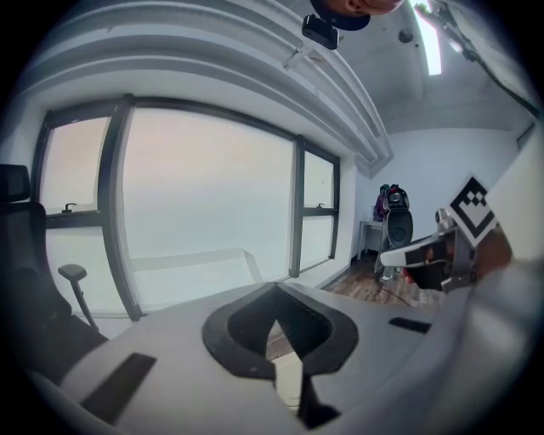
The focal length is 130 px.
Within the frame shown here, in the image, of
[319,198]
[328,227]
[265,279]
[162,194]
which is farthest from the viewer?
[328,227]

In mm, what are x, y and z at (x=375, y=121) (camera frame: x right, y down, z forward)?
(1247, -1191, 1103)

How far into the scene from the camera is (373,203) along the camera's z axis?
238.9cm

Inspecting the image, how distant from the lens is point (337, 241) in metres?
2.052

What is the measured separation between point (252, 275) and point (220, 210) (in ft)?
2.390

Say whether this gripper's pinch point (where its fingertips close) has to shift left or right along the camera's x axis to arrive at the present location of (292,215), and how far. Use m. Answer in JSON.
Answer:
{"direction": "right", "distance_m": 0.212}

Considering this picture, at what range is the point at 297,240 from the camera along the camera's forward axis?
147.1 cm

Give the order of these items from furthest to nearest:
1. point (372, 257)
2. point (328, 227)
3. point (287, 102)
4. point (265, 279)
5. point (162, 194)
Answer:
point (372, 257) > point (328, 227) > point (265, 279) > point (287, 102) > point (162, 194)

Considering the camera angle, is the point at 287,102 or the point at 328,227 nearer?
the point at 287,102

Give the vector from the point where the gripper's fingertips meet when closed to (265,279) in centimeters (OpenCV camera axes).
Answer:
(-10.3, 64.1, 124.0)

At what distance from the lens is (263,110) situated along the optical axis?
0.935 meters

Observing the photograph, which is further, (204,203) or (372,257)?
(372,257)

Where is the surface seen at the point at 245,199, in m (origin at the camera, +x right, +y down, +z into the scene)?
(-0.262, -0.173, 1.137)

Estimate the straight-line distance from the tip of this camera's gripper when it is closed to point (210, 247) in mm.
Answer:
1042

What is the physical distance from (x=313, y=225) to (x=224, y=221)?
1.192m

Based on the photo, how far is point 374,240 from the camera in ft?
7.829

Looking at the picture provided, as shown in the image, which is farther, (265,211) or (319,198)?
(319,198)

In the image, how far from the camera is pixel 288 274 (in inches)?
61.12

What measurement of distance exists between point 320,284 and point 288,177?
4.357 ft

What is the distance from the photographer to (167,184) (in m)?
0.753

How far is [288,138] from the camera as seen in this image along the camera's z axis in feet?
4.400

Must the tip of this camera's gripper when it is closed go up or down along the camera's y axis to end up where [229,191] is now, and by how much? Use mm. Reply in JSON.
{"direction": "up", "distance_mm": 281}

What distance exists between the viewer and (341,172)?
1.946m

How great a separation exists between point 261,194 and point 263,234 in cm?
40.5

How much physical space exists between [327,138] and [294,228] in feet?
3.885

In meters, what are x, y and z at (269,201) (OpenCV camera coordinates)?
(-0.044, -0.169, 1.303)

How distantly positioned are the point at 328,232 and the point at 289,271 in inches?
37.89
